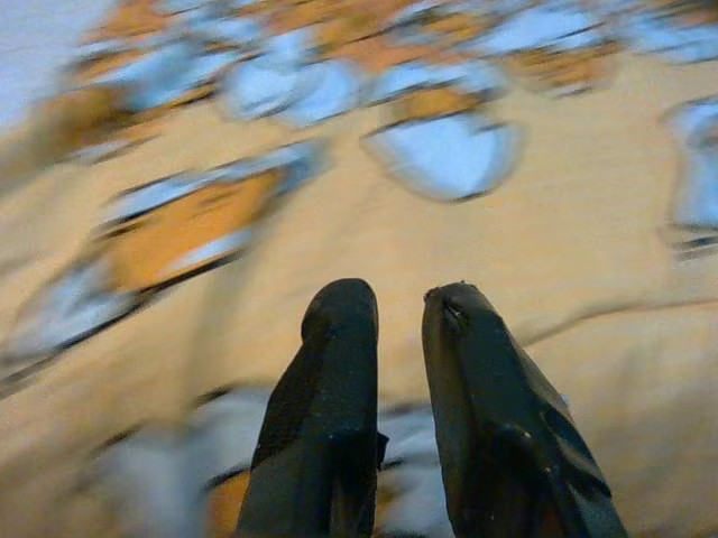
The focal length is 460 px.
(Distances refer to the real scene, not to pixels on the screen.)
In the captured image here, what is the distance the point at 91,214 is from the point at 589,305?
383 mm

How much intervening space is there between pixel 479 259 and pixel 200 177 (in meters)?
0.243

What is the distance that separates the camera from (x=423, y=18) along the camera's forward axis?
0.668 metres

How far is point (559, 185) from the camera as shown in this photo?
388 millimetres

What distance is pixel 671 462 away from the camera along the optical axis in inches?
11.93

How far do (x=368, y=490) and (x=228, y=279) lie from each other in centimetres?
26.8

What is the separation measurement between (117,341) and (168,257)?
0.223ft

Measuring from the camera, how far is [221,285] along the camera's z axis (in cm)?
31.2

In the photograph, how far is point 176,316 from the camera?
0.299 m

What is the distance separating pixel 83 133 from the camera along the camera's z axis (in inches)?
17.09

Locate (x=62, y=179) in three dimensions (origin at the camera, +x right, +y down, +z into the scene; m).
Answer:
(-0.265, -0.079, 0.397)

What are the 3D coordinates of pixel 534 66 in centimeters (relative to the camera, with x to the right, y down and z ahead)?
(20.3, -24.1, 53.6)

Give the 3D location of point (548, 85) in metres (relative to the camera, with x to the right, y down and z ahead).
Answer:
(0.206, -0.205, 0.503)

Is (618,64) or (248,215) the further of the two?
(618,64)

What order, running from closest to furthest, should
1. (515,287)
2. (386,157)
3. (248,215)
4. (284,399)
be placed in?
(284,399) → (515,287) → (248,215) → (386,157)

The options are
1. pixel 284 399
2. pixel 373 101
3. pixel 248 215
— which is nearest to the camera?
pixel 284 399

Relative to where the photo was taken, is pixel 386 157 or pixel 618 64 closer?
pixel 386 157

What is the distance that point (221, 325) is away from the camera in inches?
11.72

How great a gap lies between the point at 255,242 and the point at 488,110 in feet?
0.934

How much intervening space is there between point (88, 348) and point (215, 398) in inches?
3.57

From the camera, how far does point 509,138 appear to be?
435mm

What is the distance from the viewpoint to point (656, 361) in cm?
30.2

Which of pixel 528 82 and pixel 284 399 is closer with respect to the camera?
pixel 284 399
